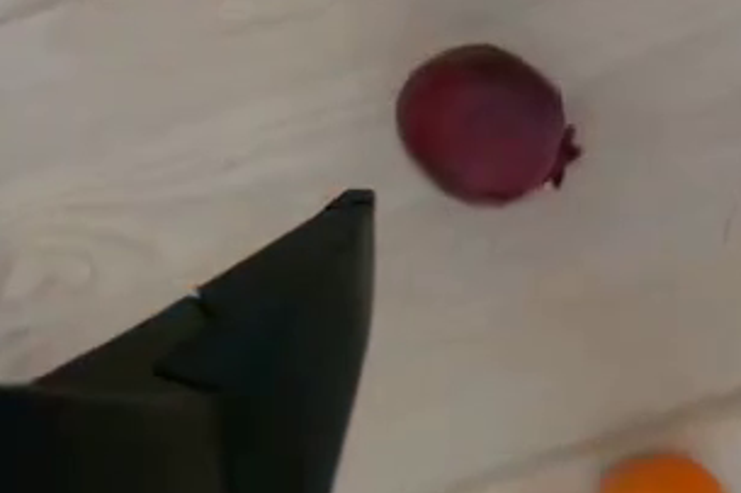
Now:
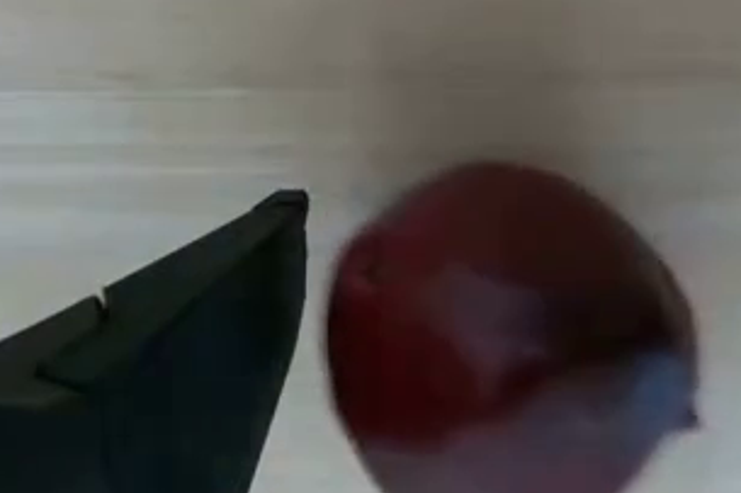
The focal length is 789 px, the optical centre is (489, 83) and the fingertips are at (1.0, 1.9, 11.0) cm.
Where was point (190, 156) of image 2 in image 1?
[342, 108]
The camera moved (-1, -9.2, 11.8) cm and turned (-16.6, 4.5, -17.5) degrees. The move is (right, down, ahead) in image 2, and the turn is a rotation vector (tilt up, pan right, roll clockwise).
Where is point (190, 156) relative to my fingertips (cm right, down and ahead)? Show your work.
Same point in image 1: (342, 108)
Lens distortion: small
With the camera's turn undone = (342, 108) rotated by (16.6, -4.5, 17.5) degrees = (305, -183)
Disparity in y = -183 - 156 = -339 px
Pixels from centre = -183 - 83 = -266 px
Depth = (focal length · move down - pixels from centre · move ahead) / disparity = (789 · (-9.2) - (-266) · 11.8) / (-339) = (-7258.8 - (-3138.8)) / (-339) = -4120 / (-339) = 12.2 cm
Right of the camera = (x - centre x) · depth / focal length = (190 - 489) · 12.2 / 789 = -4.6 cm
Down from the camera = (y - centre y) · depth / focal length = (156 - 83) · 12.2 / 789 = 1.1 cm
Offset = (right, down, depth) - fingertips = (-4.6, 1.1, 12.2) - (1.0, 1.9, 11.0) = (-5.6, -0.8, 1.2) cm
If I closed now, would that point be between the fingertips? no
